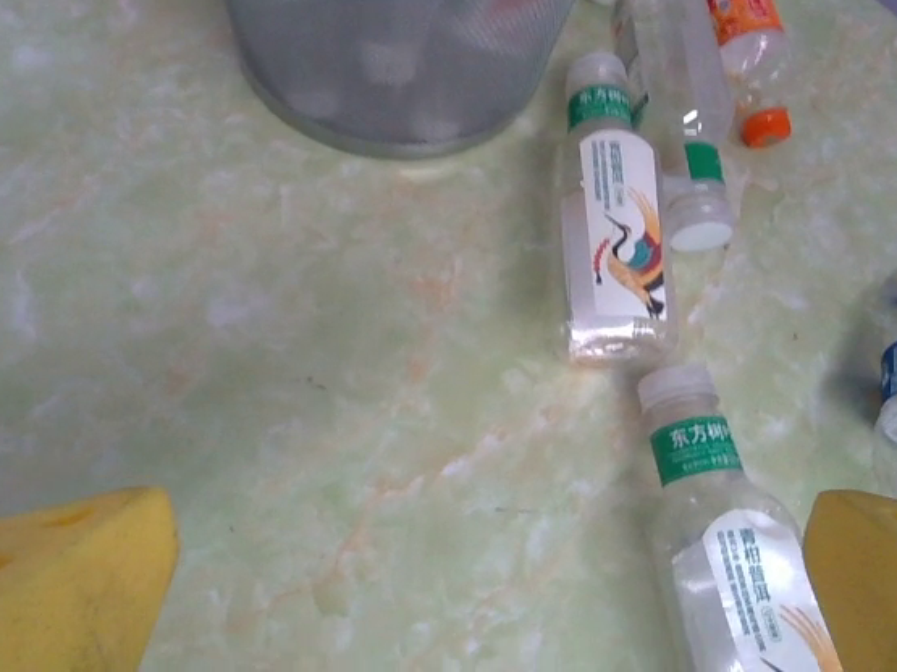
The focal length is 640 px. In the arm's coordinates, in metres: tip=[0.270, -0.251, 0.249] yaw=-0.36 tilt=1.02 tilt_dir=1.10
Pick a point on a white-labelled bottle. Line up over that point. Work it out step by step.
White-labelled bottle: pixel (619, 317)
Spot straight below the gripper: (401, 581)
Gap right in the picture ≈ 0.095 m
Gap up in the picture ≈ 0.118 m
Picture right, in the arm's axes = (cos(yaw), sin(yaw)) = (cos(-0.36), sin(-0.36)) = (0.936, -0.352)
Picture up, in the arm's axes = (-sin(yaw), cos(yaw)) = (0.352, 0.936)
Move = gap right × picture right + gap up × picture up = 0.095 × (0.936, -0.352) + 0.118 × (0.352, 0.936) = (0.130, 0.077) m
Target = tip + move = (0.270, -0.251) + (0.130, 0.077) = (0.400, -0.174) m
Distance to move = √(0.130² + 0.077²) = 0.151 m
Lined up already (within 0.02 m)? 0.151 ≥ 0.02, so no
